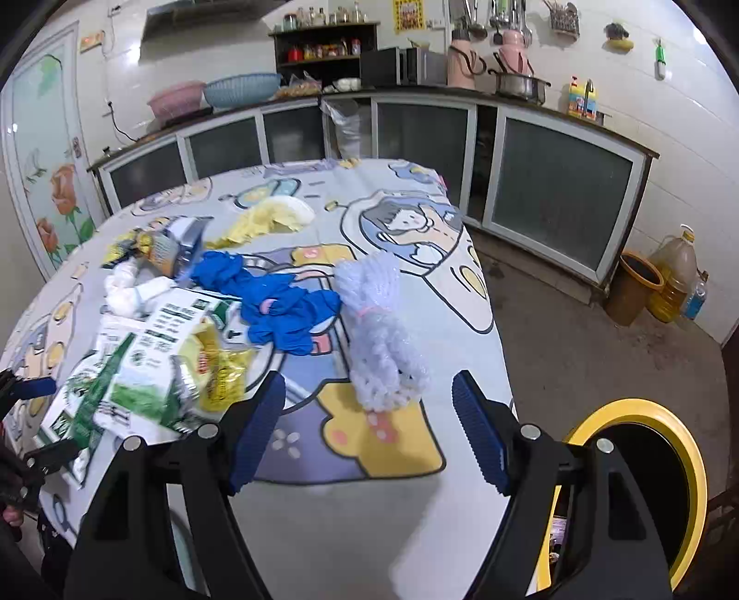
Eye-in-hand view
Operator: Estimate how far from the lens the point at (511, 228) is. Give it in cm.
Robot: roughly 112.2 cm
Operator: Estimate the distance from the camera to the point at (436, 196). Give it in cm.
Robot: roughly 45.7 cm
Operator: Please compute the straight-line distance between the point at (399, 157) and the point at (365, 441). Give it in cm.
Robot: roughly 150.2 cm
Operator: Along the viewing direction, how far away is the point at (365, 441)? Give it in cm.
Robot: roughly 15.7 cm
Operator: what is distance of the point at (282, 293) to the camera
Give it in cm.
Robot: roughly 23.0 cm
